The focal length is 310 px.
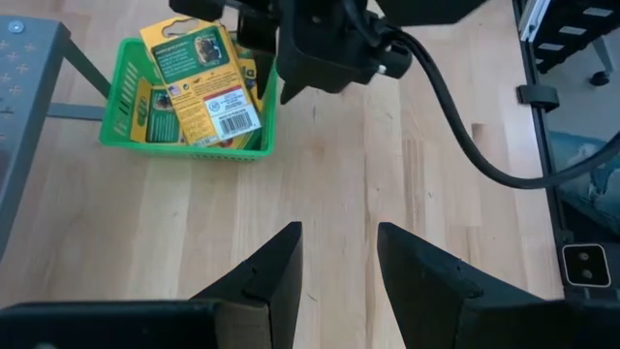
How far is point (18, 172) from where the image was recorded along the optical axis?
0.19 meters

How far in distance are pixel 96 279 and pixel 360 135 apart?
309mm

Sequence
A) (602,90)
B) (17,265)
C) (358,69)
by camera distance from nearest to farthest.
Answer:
(358,69)
(17,265)
(602,90)

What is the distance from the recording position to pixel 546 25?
550 mm

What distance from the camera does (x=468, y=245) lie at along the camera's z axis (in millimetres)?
352

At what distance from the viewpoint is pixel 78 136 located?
32.6 cm

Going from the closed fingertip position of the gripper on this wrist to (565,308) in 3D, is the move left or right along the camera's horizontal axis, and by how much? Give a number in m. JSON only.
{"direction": "right", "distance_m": 0.020}

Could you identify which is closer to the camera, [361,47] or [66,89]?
[361,47]

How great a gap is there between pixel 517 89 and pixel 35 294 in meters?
0.59

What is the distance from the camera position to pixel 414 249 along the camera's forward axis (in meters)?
0.08

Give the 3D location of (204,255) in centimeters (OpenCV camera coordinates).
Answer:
(-10.7, 7.7, 31.1)

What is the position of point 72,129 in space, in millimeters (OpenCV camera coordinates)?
(-253, -51, 327)

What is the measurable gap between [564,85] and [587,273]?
61.95 inches

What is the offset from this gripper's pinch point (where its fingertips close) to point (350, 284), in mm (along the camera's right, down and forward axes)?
(29, 91, 213)

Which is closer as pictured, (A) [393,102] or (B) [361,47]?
(B) [361,47]

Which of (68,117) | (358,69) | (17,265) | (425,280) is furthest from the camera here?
(68,117)

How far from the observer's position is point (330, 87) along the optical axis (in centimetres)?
19.4

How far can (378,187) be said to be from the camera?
0.36m

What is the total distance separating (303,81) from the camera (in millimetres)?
188

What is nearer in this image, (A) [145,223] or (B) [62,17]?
(A) [145,223]

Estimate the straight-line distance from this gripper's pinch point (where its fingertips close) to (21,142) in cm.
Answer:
20.7

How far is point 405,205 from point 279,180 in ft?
0.47

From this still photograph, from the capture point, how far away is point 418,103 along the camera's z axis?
394mm

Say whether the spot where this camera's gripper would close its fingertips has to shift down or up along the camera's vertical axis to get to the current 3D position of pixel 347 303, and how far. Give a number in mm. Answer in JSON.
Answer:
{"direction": "down", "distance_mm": 109}

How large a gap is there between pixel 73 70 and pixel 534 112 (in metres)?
0.57

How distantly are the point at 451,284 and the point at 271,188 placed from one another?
0.28m

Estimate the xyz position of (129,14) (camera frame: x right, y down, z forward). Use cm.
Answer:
(-22.0, -19.6, 37.3)
